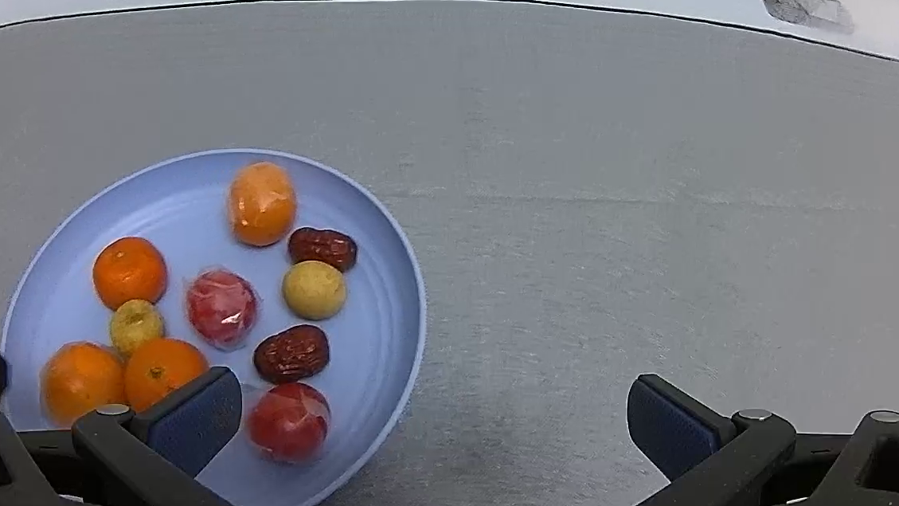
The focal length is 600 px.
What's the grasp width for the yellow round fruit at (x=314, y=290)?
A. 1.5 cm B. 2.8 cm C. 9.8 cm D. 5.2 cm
B
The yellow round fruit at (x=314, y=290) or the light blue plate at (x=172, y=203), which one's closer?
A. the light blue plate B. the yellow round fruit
B
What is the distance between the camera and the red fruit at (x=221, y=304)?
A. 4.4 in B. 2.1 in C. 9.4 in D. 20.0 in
C
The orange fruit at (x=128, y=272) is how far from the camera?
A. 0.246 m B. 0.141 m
A
